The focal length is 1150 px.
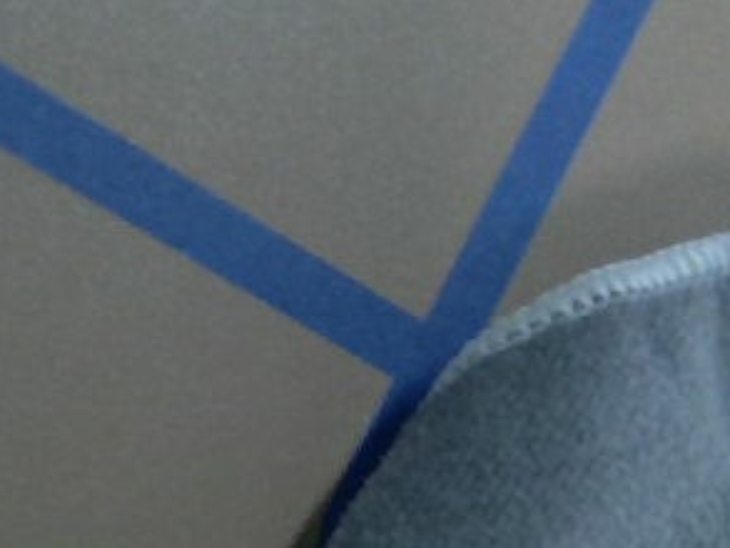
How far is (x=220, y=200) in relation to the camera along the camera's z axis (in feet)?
0.55

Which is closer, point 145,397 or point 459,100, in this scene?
point 145,397

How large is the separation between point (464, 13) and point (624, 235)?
0.04 m

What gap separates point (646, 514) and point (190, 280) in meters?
0.07

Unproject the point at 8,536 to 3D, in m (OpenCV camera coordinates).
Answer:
(-0.049, 0.036, 0.154)

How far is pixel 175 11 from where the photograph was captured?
167 mm

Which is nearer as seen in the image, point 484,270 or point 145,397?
point 145,397

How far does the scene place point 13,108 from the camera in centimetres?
15.7

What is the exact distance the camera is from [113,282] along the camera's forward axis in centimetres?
16.1

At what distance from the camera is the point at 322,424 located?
17.3cm

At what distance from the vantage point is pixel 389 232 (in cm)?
17.8

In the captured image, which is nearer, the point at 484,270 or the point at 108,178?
the point at 108,178

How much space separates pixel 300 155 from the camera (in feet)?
0.57

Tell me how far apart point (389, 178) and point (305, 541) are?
0.186 ft

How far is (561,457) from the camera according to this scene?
0.16 meters

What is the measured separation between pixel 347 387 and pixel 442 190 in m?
0.03

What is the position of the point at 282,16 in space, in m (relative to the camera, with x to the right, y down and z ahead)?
(-0.012, -0.038, 0.173)

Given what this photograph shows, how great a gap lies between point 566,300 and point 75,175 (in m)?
0.08

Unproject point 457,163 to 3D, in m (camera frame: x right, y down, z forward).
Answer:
(0.014, -0.017, 0.183)

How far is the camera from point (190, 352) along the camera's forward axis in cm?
16.5
